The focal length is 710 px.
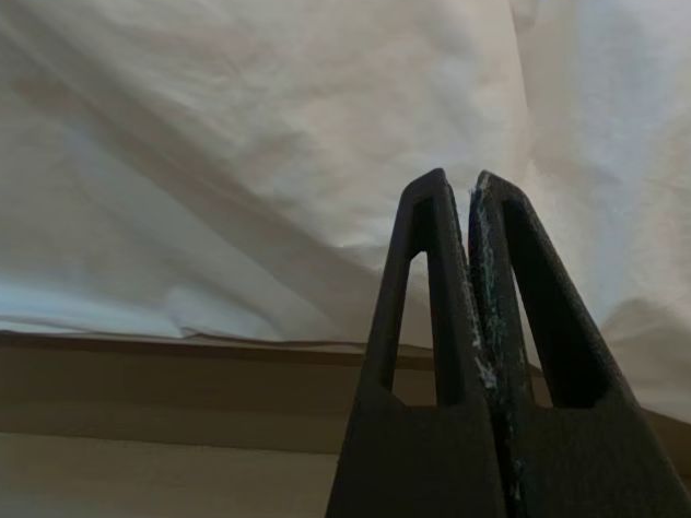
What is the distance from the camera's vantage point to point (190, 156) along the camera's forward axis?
0.364 meters

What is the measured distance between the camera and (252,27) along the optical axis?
324mm

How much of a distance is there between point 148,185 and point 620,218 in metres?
0.298

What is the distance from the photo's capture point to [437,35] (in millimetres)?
323

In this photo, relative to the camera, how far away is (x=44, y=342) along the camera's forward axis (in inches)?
27.15

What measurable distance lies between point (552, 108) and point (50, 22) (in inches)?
9.75

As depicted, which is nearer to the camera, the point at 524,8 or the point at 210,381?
the point at 524,8

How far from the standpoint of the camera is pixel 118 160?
465 mm

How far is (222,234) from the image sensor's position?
477 millimetres

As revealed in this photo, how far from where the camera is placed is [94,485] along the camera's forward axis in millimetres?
813

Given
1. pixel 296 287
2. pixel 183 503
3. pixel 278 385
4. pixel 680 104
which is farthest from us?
pixel 183 503

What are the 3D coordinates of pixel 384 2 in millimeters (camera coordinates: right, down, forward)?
(18, -120, 323)

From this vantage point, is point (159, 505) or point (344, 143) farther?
point (159, 505)

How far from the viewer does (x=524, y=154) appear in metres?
0.335

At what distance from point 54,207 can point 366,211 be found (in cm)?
27.2

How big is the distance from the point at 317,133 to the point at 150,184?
17.5cm

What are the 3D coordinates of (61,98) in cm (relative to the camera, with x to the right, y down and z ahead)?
(-17.6, -10.1, 45.1)

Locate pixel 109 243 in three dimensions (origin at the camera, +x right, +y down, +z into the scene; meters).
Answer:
(-0.168, -0.012, 0.520)

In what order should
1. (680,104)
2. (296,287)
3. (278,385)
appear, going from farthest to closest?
(278,385) > (296,287) > (680,104)

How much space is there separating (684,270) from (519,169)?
97mm

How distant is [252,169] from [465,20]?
0.416 ft

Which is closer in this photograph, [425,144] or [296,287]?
[425,144]

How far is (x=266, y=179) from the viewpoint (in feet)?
1.164
